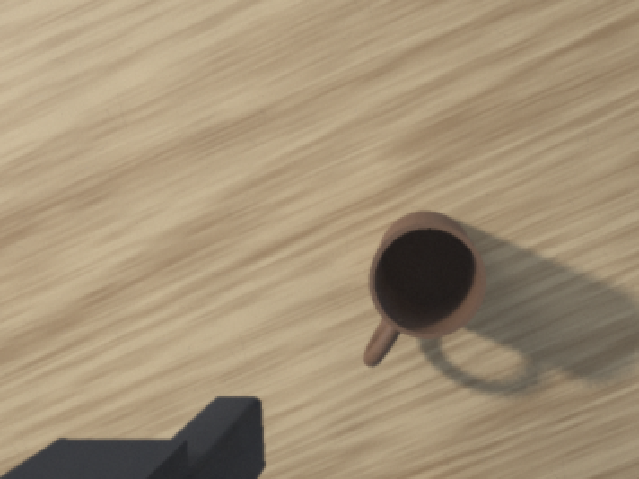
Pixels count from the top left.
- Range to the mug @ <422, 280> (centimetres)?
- Somewhere near 47.7 centimetres.
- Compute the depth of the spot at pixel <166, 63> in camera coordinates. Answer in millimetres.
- 489 millimetres.
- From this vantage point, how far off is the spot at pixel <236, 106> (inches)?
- It's about 19.1 inches away.
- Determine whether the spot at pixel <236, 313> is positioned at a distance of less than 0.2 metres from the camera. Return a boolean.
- false
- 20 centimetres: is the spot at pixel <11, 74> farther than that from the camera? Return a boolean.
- true
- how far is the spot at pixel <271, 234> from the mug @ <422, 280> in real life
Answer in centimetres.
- The distance is about 10.5 centimetres.
